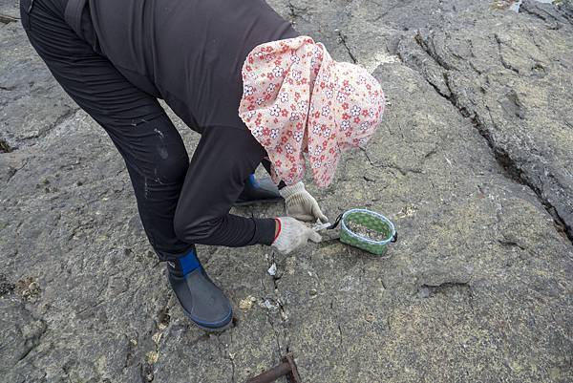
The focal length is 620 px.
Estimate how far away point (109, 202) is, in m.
2.144
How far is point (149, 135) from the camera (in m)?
1.563
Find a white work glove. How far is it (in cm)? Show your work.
Pixel: (293, 235)
Edge pixels: (274, 240), (319, 234)
Size in the image = sqrt((319 - 274)^2 + (240 - 234)^2) = 45 px
True size ≈ 13.2 cm
Depth = focal length * true size / size in the image = 620 * 13.2 / 45 = 181.9 cm
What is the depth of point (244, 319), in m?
1.821
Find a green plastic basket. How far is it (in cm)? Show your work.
Pixel: (372, 225)
Edge pixels: (340, 221), (396, 240)
Size in the image = sqrt((396 - 340)^2 + (240 - 221)^2) = 59 px
True size ≈ 18.8 cm
Depth = focal length * true size / size in the image = 620 * 18.8 / 59 = 197.6 cm
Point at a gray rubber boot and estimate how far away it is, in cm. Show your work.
Pixel: (202, 300)
Edge pixels: (170, 272), (227, 328)
Size in the image = sqrt((227 - 170)^2 + (328 - 272)^2) = 80 px
True size ≈ 23.1 cm
Depth = focal length * true size / size in the image = 620 * 23.1 / 80 = 179.0 cm
